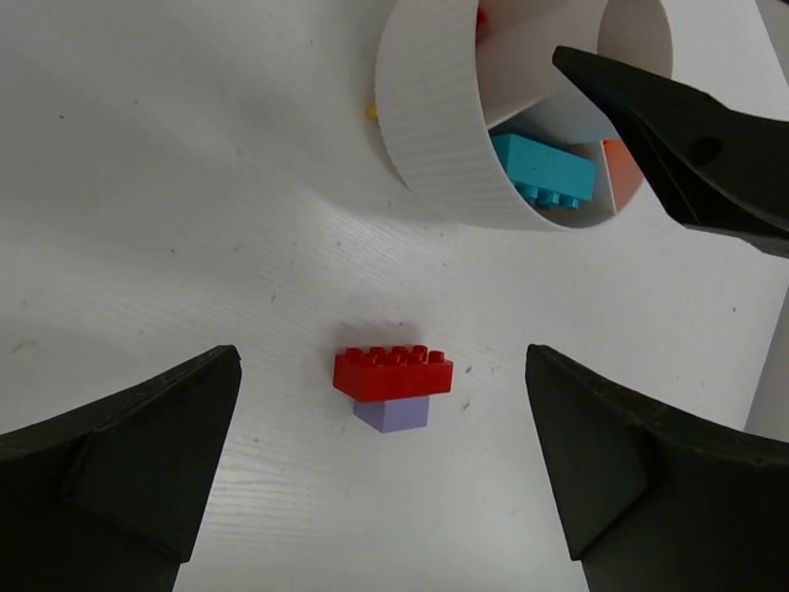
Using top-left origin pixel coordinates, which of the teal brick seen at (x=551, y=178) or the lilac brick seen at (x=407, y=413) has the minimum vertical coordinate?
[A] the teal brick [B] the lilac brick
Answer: A
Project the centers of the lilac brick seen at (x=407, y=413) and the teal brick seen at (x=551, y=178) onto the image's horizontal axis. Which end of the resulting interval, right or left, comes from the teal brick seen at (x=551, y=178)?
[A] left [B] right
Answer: B
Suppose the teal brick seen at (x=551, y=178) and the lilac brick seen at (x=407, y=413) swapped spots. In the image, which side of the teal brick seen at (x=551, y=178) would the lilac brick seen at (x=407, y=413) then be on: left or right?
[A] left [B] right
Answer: B
